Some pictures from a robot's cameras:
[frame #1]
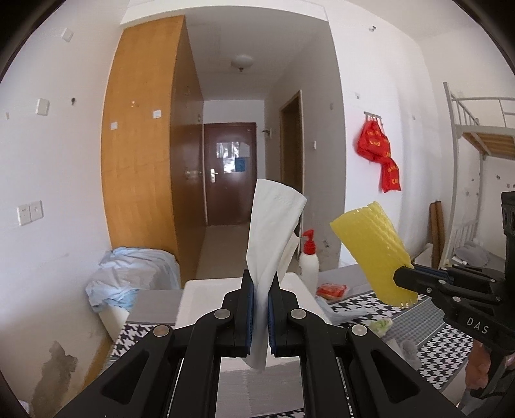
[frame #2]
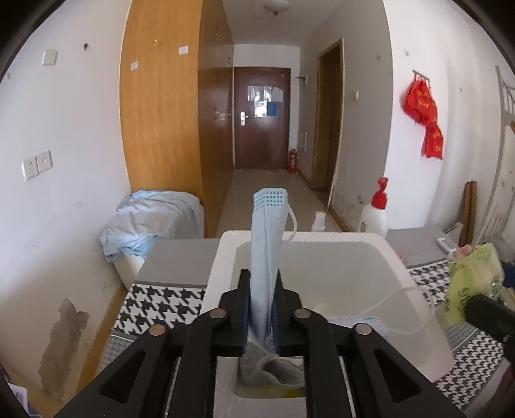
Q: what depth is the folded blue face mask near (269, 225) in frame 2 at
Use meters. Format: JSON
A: {"value_m": 0.10}
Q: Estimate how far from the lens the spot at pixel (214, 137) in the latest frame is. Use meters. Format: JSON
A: {"value_m": 1.68}
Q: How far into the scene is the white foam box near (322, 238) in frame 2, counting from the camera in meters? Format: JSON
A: {"value_m": 0.20}
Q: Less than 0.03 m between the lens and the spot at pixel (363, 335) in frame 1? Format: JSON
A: {"value": false}
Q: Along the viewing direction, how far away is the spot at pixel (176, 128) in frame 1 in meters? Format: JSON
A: {"value_m": 1.33}
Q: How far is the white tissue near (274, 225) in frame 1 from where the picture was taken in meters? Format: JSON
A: {"value_m": 0.12}
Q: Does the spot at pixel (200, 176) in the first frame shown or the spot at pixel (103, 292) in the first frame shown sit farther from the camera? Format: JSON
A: {"value": "spot at pixel (200, 176) in the first frame shown"}
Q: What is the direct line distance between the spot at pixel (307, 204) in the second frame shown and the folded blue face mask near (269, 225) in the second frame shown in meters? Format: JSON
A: {"value_m": 2.39}
